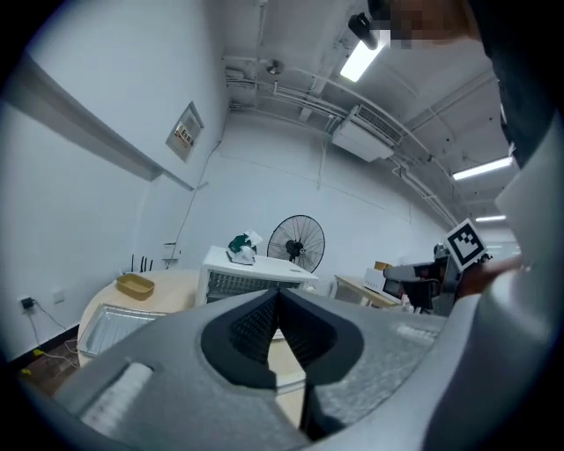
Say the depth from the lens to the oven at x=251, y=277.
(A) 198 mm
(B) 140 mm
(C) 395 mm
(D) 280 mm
C
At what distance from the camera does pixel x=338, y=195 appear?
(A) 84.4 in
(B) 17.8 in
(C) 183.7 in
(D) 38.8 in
A
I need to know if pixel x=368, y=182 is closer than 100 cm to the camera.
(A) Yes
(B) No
B
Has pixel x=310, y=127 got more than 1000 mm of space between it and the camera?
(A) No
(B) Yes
B
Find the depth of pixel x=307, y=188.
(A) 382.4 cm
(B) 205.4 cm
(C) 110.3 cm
B
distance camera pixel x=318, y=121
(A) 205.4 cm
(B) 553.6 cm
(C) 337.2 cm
A
